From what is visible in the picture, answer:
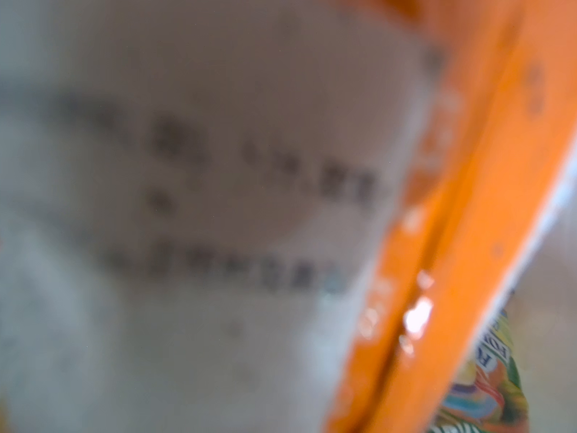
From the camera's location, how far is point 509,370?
0.116m

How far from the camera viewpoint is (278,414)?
5.8 centimetres

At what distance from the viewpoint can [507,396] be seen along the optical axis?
10.9 centimetres

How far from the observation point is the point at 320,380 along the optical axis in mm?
61
